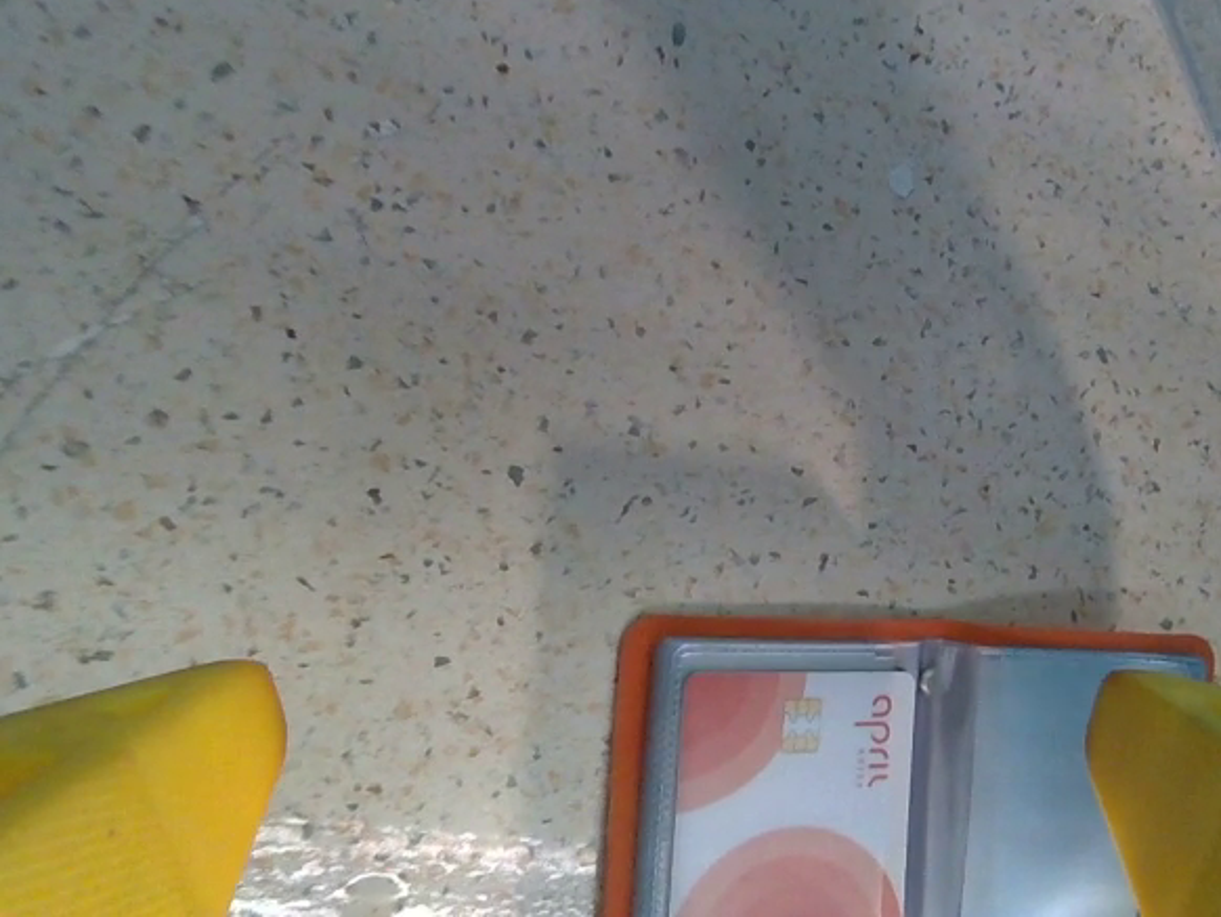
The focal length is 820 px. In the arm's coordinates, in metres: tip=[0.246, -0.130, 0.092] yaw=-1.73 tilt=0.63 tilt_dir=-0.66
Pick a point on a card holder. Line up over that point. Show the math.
Card holder: at (842, 769)
Where the gripper would land: (554, 603)
Gap right in the picture ≈ 0.061 m
Gap up in the picture ≈ -0.037 m
Picture right, in the arm's axes = (cos(yaw), sin(yaw)) = (cos(-1.73), sin(-1.73)) = (-0.159, -0.987)
Picture up, in the arm's axes = (-sin(yaw), cos(yaw)) = (0.987, -0.159)
Move = gap right × picture right + gap up × picture up = 0.061 × (-0.159, -0.987) + (-0.037) × (0.987, -0.159) = (-0.046, -0.054) m
Goal = tip + move = (0.246, -0.130) + (-0.046, -0.054) = (0.200, -0.184) m
Length of the move = √((-0.046)² + (-0.054)²) = 0.071 m
Lined up before the move (within 0.02 m)? 0.071 ≥ 0.02, so no
